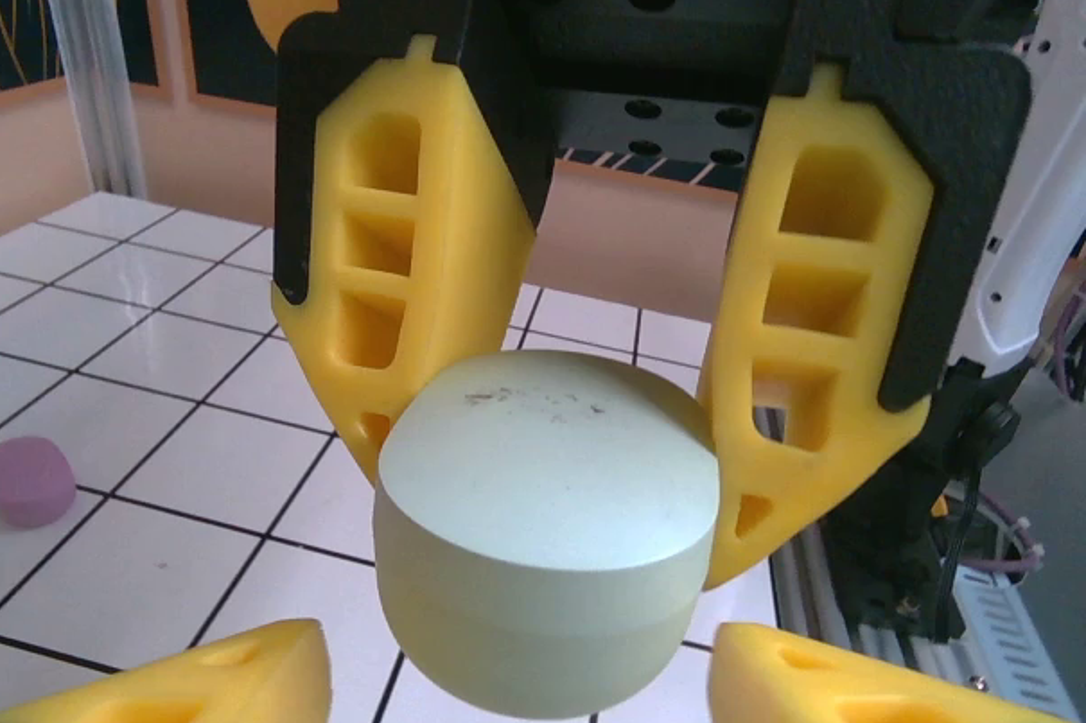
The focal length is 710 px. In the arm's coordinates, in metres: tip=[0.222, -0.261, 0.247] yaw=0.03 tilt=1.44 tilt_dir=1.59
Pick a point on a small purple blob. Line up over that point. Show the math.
Small purple blob: at (27, 474)
Spot straight below the gripper: (518, 657)
Error right in the image ≈ -0.251 m
Error up in the image ≈ 0.244 m
Image right, in the arm's axes = (cos(yaw), sin(yaw)) = (cos(0.03), sin(0.03)) = (1.000, 0.030)
Image up, in the arm's axes = (-sin(yaw), cos(yaw)) = (-0.030, 1.000)
Move = error right × image right + error up × image up = -0.251 × (1.000, 0.030) + 0.244 × (-0.030, 1.000) = (-0.258, 0.236) m
New position = tip + move = (0.222, -0.261) + (-0.258, 0.236) = (-0.036, -0.025) m
Length of the move = √((-0.258)² + 0.236²) = 0.350 m
Lined up already (within 0.02 m)? 0.350 ≥ 0.02, so no
